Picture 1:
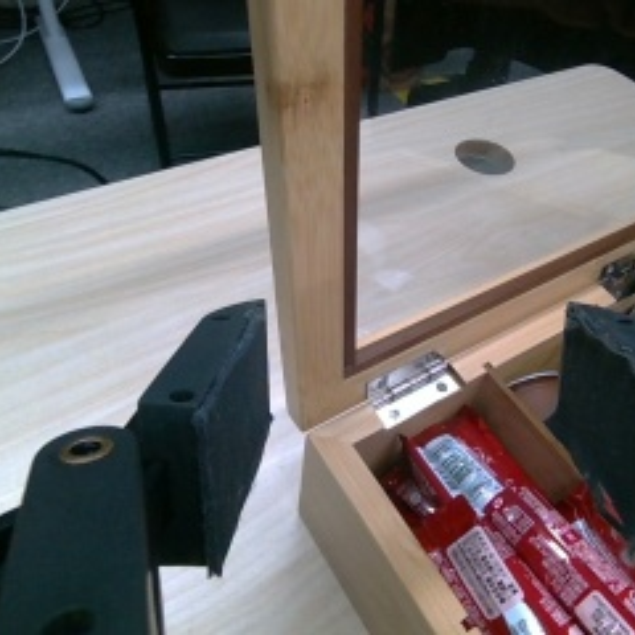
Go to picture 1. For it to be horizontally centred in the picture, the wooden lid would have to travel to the left.
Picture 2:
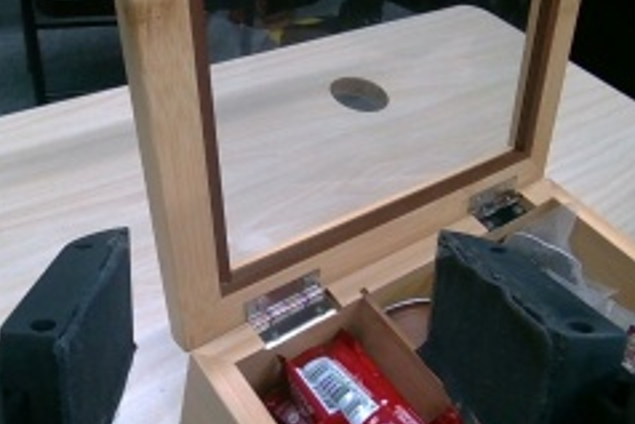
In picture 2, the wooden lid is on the left.
